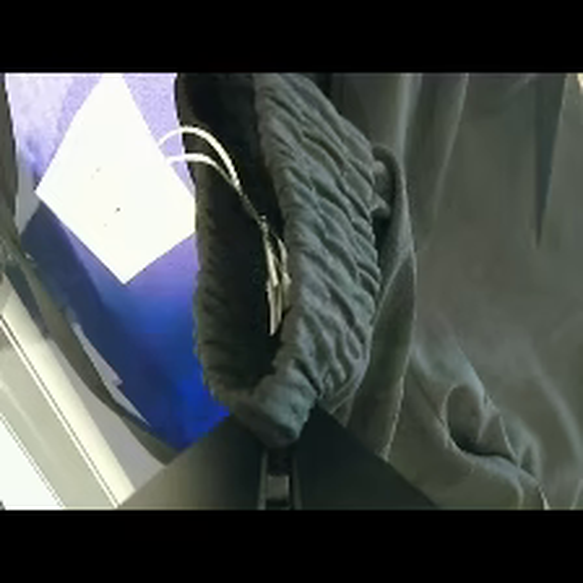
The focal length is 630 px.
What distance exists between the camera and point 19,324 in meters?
0.271

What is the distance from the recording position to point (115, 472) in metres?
0.292

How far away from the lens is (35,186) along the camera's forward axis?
264 millimetres

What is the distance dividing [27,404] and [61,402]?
0.014m

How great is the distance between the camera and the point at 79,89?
26.2cm

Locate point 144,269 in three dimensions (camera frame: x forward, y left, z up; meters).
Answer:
(0.283, 0.057, 0.015)

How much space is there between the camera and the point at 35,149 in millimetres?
261

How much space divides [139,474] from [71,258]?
0.350 feet

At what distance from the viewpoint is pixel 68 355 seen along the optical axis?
279 mm

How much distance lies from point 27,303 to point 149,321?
5.3 cm

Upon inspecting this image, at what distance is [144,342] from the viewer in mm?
288

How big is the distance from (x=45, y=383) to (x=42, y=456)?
33 mm

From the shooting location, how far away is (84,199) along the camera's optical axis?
0.271m

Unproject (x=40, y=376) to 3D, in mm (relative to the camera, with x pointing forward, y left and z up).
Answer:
(277, 102, -33)

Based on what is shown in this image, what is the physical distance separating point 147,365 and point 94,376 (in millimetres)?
24

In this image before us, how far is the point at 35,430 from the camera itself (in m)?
0.276

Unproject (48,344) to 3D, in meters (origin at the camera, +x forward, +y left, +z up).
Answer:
(0.278, 0.099, -0.019)
